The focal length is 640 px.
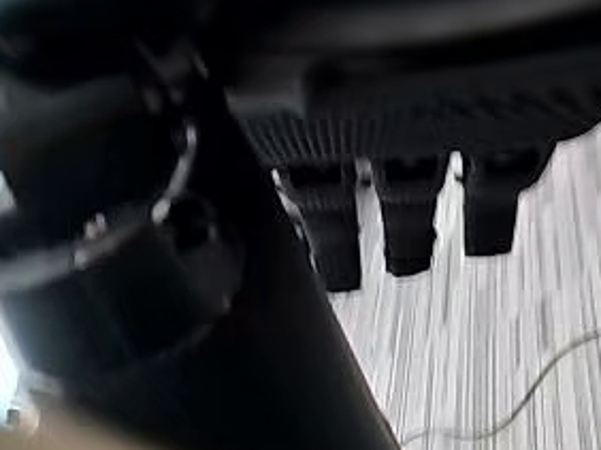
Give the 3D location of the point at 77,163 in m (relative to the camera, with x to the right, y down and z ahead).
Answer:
(-0.022, -0.006, 0.066)

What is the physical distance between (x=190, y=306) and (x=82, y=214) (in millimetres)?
16

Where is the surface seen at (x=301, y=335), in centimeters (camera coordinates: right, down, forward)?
(0.0, 1.1, 6.3)

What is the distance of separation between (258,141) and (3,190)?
27mm

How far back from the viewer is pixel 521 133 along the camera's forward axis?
2.96 inches

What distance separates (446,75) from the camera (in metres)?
0.064

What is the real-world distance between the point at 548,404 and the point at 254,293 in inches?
42.46

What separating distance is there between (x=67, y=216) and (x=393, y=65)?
0.035 metres

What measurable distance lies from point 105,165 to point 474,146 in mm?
41

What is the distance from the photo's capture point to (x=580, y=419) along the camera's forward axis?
0.937 m

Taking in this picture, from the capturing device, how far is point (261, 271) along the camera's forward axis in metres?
0.062

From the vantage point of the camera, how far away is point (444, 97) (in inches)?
2.65

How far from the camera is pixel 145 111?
0.211ft

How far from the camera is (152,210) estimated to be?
2.38 inches

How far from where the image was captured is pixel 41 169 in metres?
0.067

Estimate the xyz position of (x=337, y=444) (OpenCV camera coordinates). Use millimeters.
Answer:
(4, 22, 63)

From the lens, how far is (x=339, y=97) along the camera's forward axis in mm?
68
